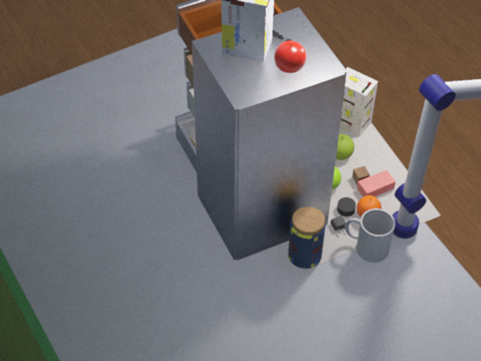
**Estimate depth: the cap at <346, 207>. Measure in feet. Digits only.**
9

**How far is the block at <376, 184> from me, looking through this camera, in feet? Digits only.**
9

**quick q: the spot at pixel <362, 99> under 6 feet from the cam? (yes/no)**
no

**Please report the distance between the lens and the mug at <370, 242>. Measure in feet. Digits only.**
8

**Between the spot at pixel <86, 108> and the spot at pixel <427, 313>, which is at greater depth?**
spot at pixel <86, 108>

**I'd like the distance from the camera to the spot at pixel <358, 113>. Measure in feet. Digits only.**
9

**Camera-to-spot at pixel <338, 124> range, in feet? Digits only.**
8

